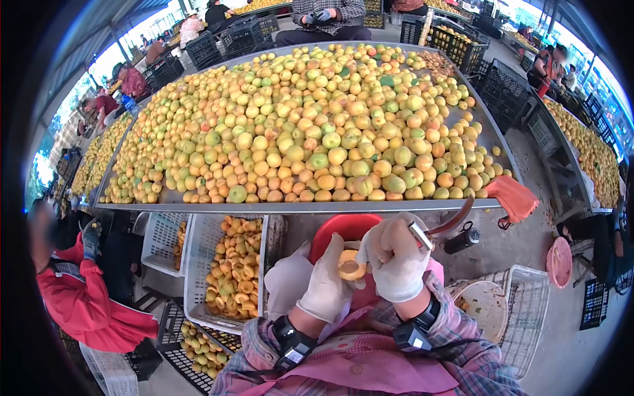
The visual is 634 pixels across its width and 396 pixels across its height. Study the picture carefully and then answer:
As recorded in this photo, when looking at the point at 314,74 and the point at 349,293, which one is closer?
the point at 349,293

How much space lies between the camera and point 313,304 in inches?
10.38

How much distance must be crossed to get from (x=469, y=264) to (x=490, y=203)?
0.51 metres

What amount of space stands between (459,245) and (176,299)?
3.972ft

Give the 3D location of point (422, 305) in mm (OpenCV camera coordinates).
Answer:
(115, 138, 220)

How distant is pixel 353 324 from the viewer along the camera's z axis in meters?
0.41

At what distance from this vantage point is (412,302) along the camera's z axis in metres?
0.22

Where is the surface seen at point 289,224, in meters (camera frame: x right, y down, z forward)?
(-0.210, 0.116, 0.943)

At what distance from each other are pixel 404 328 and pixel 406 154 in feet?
1.38

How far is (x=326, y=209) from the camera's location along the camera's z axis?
0.48m

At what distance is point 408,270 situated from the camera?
0.19m

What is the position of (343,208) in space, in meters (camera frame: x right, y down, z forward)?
(0.024, 0.020, 0.482)

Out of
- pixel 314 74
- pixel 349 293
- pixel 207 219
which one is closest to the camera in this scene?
pixel 349 293

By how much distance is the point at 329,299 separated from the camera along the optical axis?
266 mm

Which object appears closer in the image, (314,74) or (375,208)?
(375,208)

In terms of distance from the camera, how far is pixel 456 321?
23.0cm

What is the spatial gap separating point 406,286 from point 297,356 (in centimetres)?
17.1

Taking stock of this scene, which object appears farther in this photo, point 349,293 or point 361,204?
point 361,204

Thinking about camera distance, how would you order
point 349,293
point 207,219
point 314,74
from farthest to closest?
point 207,219
point 314,74
point 349,293

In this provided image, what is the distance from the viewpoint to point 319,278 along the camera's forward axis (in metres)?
0.28

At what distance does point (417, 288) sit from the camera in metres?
0.22

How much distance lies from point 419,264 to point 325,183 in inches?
13.73

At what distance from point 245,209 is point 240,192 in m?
0.06
